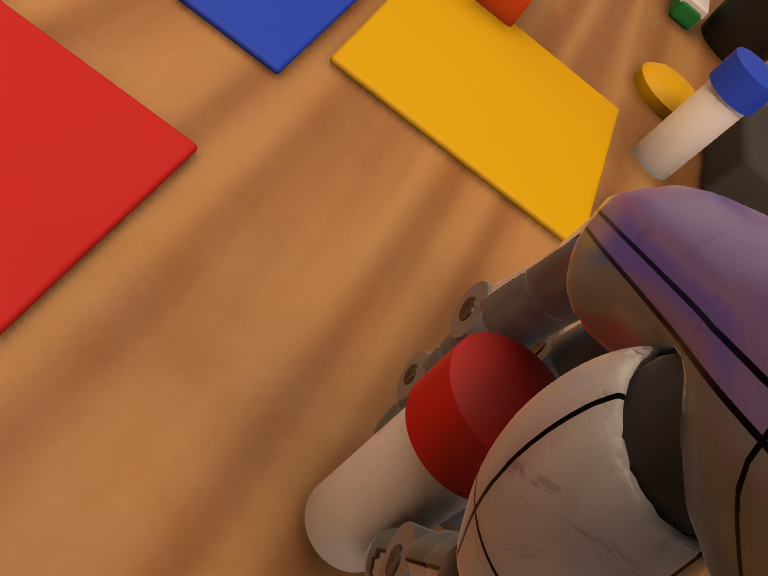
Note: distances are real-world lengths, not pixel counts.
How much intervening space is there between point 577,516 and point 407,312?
6.79 inches

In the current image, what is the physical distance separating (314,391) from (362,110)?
13.7 cm

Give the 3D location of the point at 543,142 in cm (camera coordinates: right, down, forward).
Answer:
(7.9, -7.2, 36.1)

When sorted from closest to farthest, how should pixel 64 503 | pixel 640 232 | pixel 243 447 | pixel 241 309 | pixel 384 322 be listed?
pixel 640 232
pixel 64 503
pixel 243 447
pixel 241 309
pixel 384 322

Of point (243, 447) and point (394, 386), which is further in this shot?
point (394, 386)

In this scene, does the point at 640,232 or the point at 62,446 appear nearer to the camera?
the point at 640,232

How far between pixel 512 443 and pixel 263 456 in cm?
11.9

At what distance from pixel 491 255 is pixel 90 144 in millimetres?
158

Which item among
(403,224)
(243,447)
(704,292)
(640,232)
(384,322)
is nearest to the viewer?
(704,292)

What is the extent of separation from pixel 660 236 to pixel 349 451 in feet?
0.441

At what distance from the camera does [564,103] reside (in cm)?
39.4

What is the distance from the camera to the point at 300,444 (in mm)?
210

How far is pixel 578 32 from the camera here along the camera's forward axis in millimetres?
463

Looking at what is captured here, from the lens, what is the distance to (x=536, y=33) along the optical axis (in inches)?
17.00

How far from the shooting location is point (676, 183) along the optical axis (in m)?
0.420

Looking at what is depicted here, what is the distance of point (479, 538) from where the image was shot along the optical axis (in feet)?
0.337

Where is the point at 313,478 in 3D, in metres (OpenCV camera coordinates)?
(-0.020, 0.054, 0.206)

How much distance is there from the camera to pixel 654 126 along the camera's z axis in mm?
446

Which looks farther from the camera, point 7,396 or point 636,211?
point 7,396

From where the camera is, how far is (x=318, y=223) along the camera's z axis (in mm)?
260

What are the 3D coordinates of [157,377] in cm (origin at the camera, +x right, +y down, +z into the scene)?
(-6.2, 2.4, 19.9)

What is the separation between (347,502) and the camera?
174 mm

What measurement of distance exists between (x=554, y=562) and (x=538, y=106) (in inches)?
12.55
